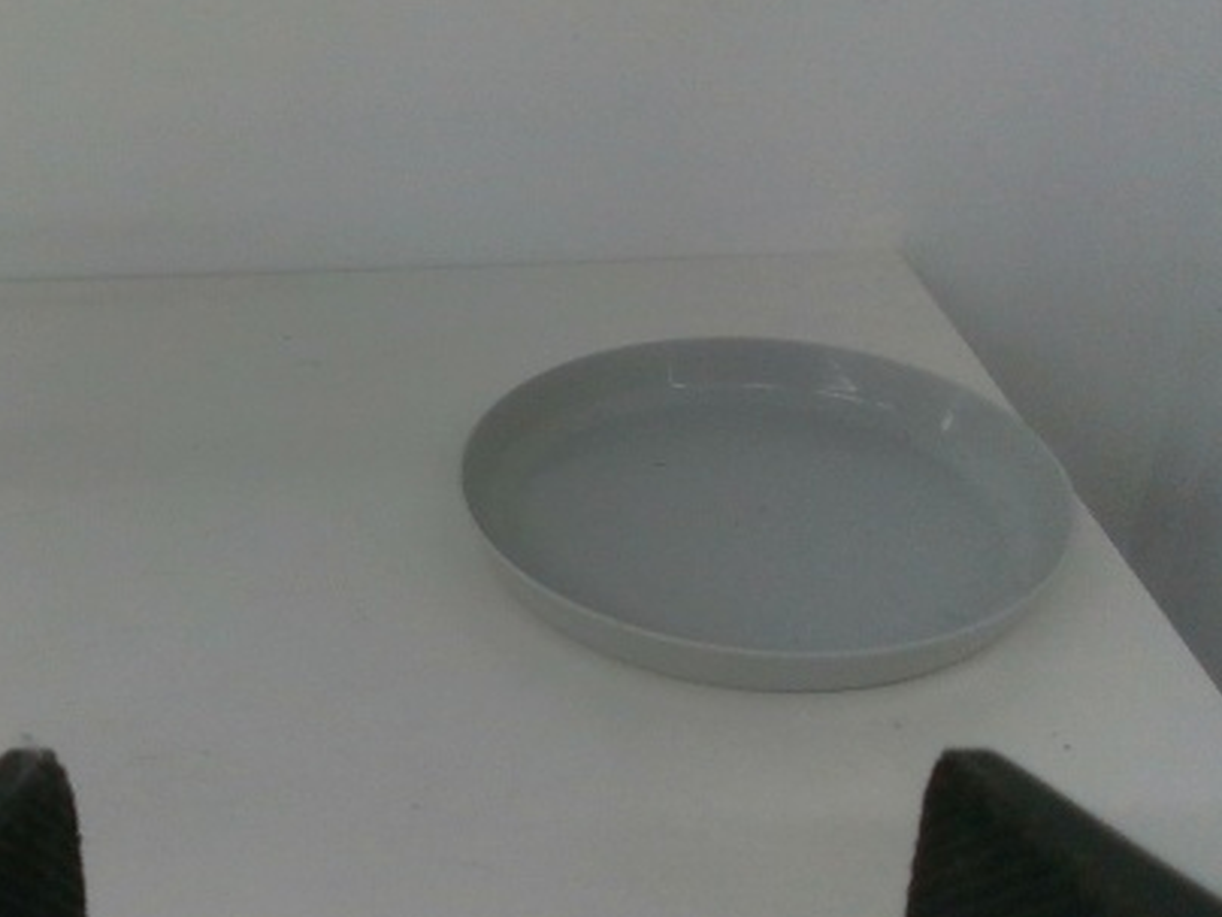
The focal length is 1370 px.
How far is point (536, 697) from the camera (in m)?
0.372
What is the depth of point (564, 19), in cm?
56.8
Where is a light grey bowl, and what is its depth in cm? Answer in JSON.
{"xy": [769, 509], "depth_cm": 43.8}
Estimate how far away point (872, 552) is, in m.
0.418
